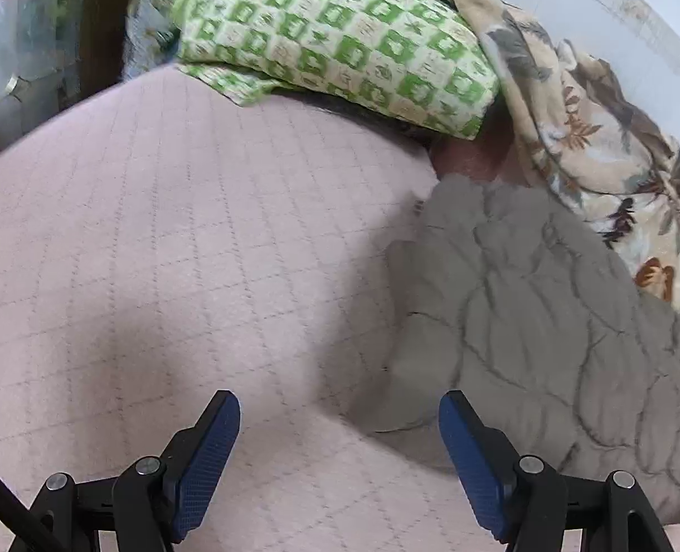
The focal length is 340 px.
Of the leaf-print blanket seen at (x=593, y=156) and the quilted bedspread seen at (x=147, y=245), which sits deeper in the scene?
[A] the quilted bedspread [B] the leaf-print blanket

[B] the leaf-print blanket

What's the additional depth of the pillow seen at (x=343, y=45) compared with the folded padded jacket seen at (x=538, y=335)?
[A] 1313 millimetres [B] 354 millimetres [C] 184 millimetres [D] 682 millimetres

[C] 184 millimetres

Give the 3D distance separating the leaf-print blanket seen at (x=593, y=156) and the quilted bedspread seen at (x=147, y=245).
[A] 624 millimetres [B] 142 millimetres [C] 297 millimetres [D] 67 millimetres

[A] 624 millimetres

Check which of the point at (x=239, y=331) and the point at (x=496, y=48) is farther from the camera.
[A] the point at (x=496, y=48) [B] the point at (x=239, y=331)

[A] the point at (x=496, y=48)

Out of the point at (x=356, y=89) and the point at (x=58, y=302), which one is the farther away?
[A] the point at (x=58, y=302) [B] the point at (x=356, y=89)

[B] the point at (x=356, y=89)

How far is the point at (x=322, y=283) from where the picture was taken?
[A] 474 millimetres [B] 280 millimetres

[B] 280 millimetres

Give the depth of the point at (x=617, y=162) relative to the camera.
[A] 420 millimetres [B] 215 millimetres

[A] 420 millimetres

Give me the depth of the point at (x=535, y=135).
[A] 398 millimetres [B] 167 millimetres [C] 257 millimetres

[A] 398 millimetres

